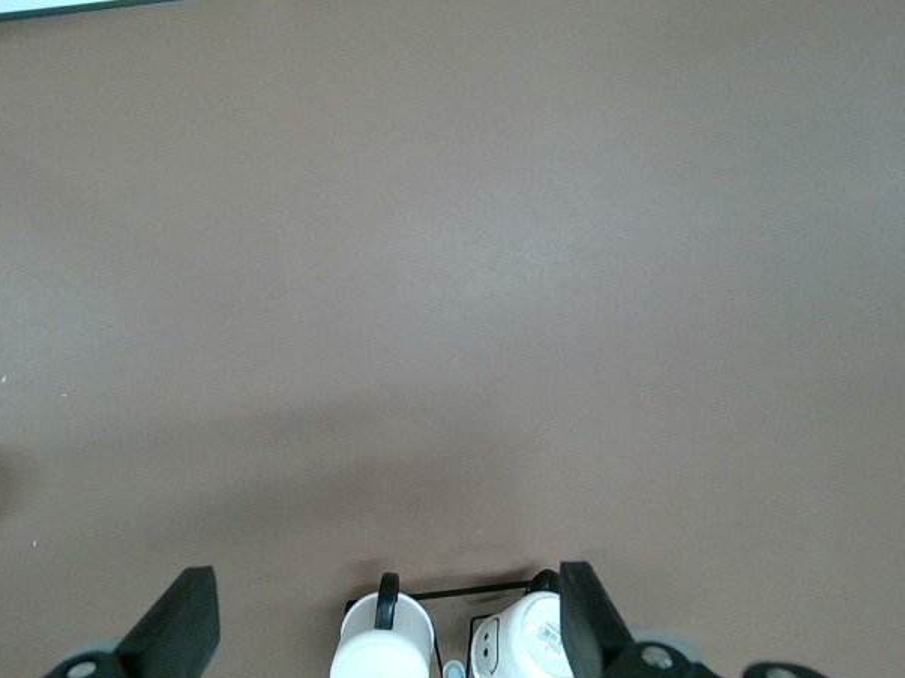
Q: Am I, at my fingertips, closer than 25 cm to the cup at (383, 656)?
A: No.
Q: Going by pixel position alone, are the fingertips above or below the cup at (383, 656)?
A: Above.
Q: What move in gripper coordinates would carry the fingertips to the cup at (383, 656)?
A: Left 2.7 cm / down 25.1 cm / forward 34.0 cm.
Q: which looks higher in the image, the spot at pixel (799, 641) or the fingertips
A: The fingertips.
